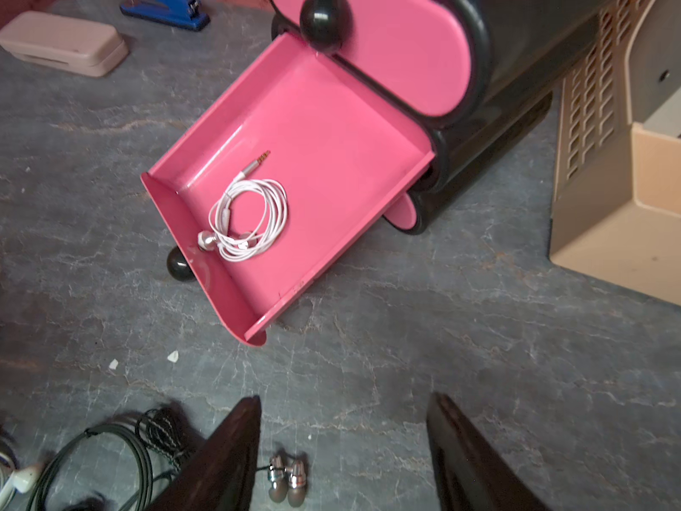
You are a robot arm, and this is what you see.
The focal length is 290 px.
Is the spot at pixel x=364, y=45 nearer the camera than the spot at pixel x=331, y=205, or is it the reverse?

spot at pixel x=364, y=45

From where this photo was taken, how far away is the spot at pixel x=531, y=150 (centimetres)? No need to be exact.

32

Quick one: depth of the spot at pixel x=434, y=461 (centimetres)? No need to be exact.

9

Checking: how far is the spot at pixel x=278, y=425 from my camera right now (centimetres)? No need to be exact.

22

